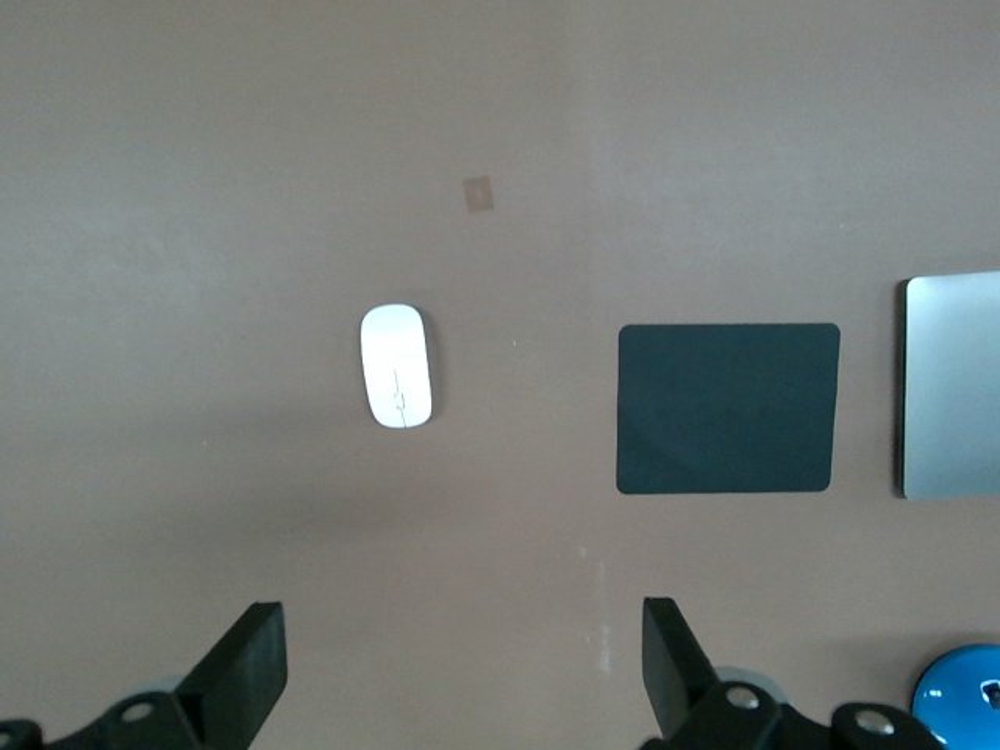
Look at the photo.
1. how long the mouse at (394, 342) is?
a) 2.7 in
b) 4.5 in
b
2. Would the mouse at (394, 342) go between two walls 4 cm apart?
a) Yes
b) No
b
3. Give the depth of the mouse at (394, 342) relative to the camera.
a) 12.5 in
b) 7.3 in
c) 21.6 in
c
